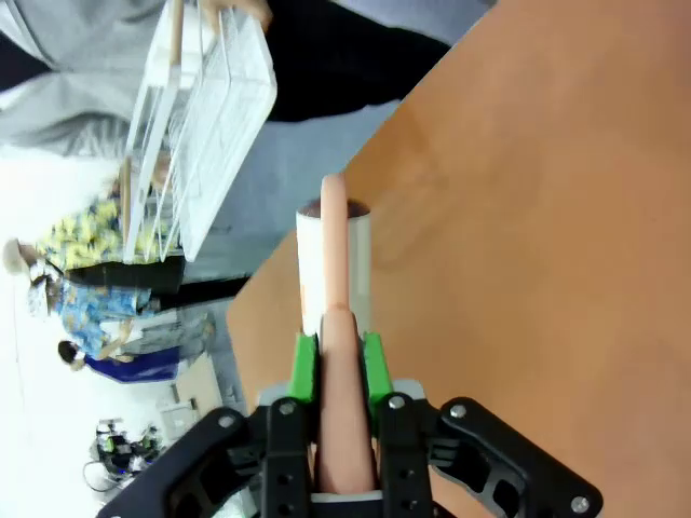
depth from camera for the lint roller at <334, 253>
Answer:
19.8cm.
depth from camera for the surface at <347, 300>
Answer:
19.6cm.
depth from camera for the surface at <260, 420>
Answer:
12.2cm.
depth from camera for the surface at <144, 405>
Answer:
460.7cm.
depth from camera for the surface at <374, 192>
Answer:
53.6cm.
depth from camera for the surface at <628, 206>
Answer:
27.3cm.
